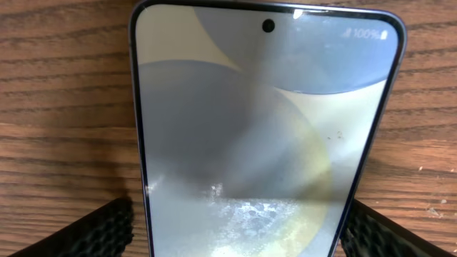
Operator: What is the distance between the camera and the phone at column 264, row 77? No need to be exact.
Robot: 65 millimeters.
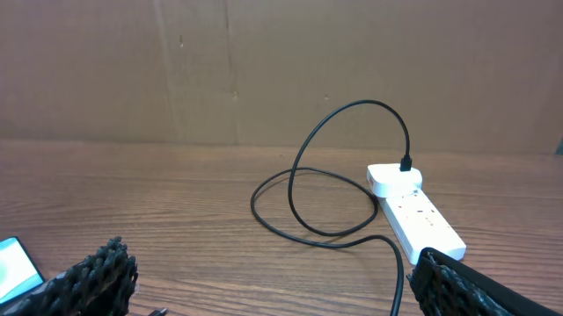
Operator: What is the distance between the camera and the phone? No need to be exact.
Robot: 310 millimeters.
